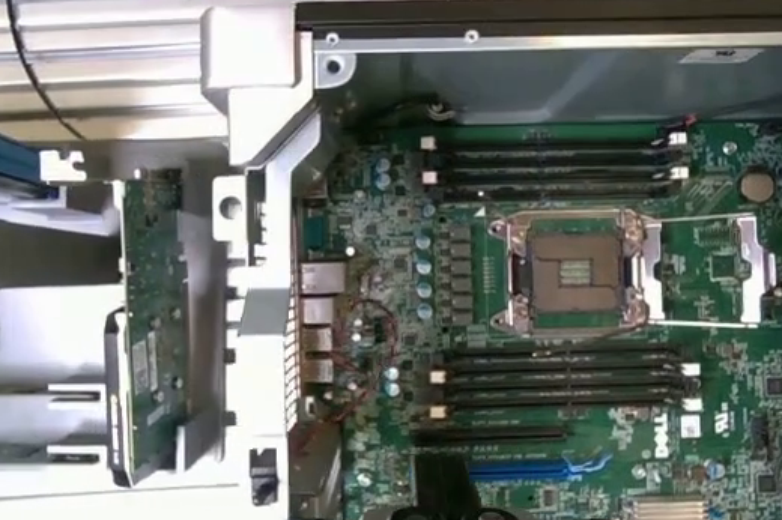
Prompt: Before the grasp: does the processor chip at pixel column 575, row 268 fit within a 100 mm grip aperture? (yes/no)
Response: yes

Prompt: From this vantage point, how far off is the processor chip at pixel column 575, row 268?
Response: Maybe 14.1 in.

